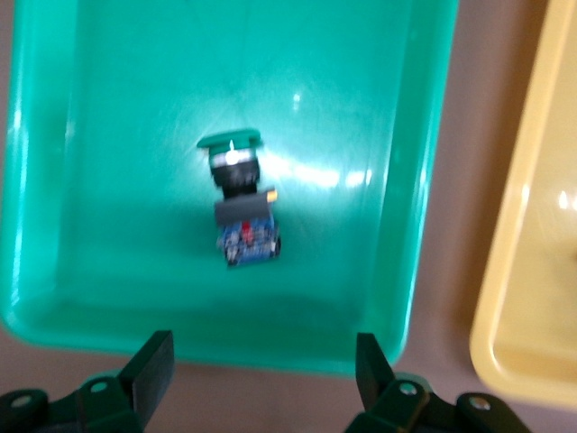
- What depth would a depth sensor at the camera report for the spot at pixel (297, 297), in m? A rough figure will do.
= 0.24
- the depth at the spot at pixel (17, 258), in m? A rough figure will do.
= 0.21
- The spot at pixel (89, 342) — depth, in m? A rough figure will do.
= 0.21
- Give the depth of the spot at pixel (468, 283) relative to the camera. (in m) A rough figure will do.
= 0.24
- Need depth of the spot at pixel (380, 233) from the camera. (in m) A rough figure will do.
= 0.24
